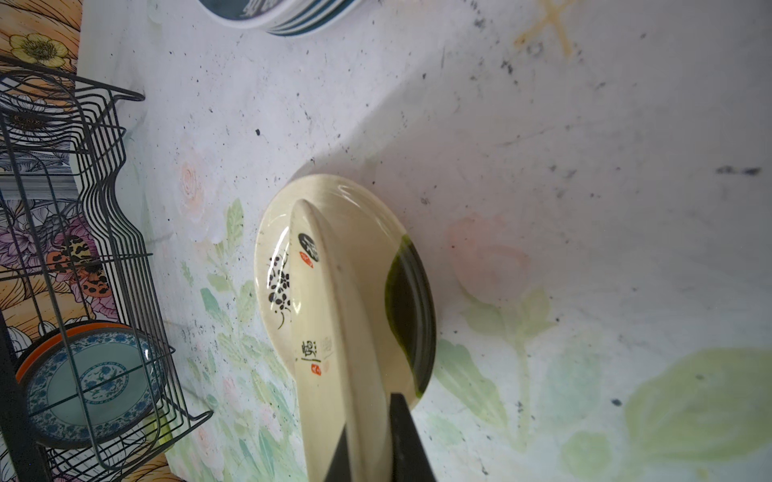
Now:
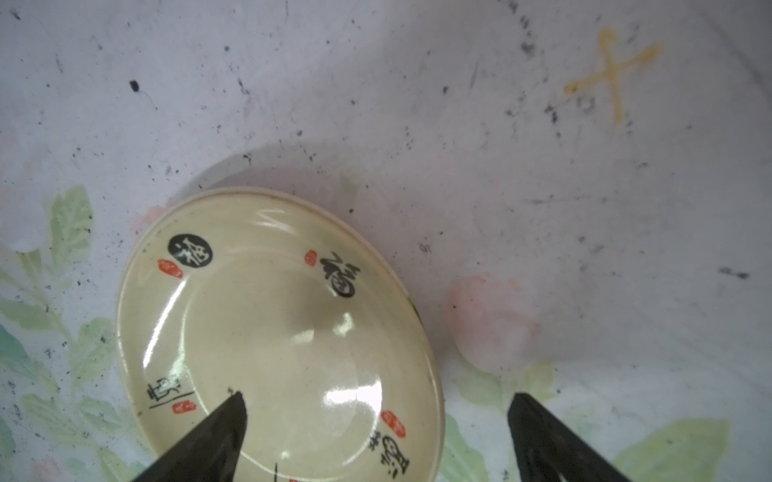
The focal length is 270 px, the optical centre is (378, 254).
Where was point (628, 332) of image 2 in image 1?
[620, 252]
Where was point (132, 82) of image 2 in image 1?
[256, 130]
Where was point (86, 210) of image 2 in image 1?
[240, 213]
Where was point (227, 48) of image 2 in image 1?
[298, 94]
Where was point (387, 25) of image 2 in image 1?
[382, 45]
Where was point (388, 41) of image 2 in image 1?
[383, 56]
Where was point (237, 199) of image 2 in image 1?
[301, 184]
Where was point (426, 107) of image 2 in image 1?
[413, 93]
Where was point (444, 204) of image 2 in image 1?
[434, 163]
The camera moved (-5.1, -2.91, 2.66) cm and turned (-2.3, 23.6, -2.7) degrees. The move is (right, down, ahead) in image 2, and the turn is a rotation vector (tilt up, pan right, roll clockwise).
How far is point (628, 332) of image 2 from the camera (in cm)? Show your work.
Same point in image 1: (620, 252)
Lens distortion: small
With the camera's turn undone = (620, 252) rotated by (2.3, -23.6, 2.7) degrees = (467, 249)
Parallax in x = 467 − 628 = -161 px
Pixels from centre = 467 − 378 = 89 px
Depth = (focal length × move right − pixels from centre × move ahead) / parallax = (270 × (-5.1) − 89 × 2.66) / (-161) = (-1377 − 236.74) / (-161) = -1613.74 / (-161) = 10.0 cm
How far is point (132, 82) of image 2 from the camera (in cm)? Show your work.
Same point in image 1: (256, 130)
Lens distortion: small, but non-square pixels can throw off triangulation
Depth ≈ 12.2 cm
